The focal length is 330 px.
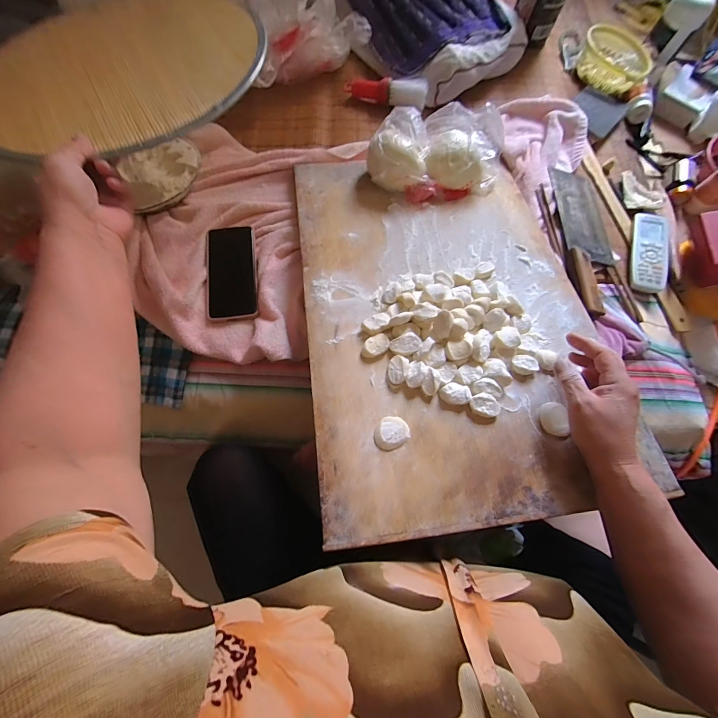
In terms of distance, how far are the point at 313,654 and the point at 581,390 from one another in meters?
0.332

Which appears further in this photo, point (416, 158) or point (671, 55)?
point (671, 55)

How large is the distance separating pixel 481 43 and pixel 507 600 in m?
0.940

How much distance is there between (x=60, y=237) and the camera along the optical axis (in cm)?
26.8

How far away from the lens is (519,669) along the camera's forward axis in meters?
0.214

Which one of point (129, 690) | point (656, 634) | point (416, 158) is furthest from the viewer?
point (416, 158)

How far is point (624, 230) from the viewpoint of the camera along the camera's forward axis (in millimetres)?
608

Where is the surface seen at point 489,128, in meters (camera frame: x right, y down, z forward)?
(0.226, -0.400, 0.576)

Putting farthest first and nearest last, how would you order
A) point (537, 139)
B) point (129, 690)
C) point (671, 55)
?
point (671, 55) > point (537, 139) > point (129, 690)

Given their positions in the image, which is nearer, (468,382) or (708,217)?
(468,382)

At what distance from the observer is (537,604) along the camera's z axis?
0.264 metres

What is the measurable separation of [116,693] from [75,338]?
213mm

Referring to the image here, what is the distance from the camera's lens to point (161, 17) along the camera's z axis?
0.439 m

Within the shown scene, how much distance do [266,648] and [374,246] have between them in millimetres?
465

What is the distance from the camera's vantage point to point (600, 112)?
713mm

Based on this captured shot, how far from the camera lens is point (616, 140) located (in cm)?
70.2

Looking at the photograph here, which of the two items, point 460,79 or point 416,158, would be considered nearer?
point 416,158

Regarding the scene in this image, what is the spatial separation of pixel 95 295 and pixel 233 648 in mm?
266

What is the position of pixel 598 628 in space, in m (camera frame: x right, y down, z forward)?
(0.189, 0.212, 0.261)

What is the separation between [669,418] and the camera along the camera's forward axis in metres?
0.504

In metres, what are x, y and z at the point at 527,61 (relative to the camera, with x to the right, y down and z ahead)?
(0.390, -0.687, 0.768)

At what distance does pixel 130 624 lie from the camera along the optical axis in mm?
154

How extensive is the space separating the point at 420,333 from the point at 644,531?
0.291 m
